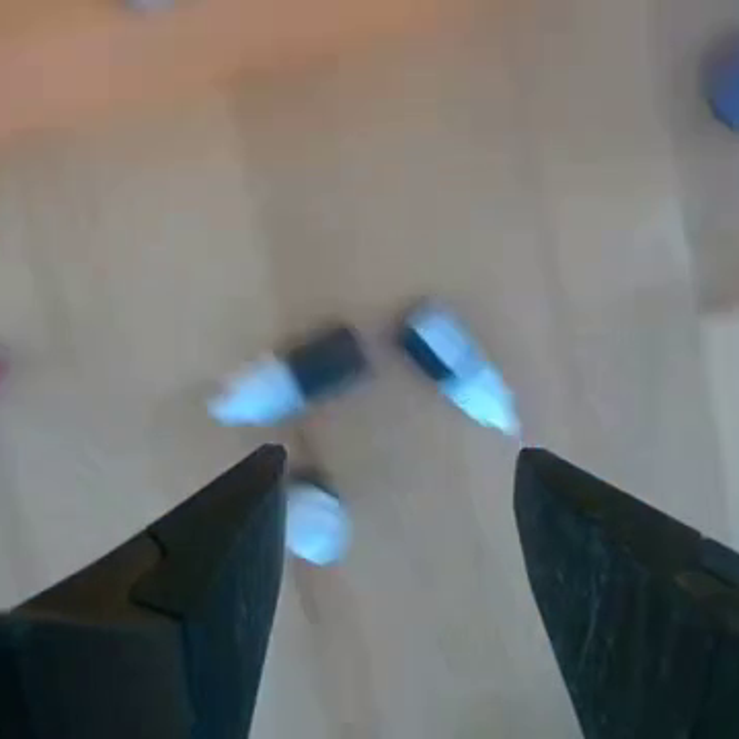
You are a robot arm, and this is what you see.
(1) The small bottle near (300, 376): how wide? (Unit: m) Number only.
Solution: 0.019
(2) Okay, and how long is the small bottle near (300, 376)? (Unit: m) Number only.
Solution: 0.049
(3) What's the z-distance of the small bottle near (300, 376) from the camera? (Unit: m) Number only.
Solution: 0.198
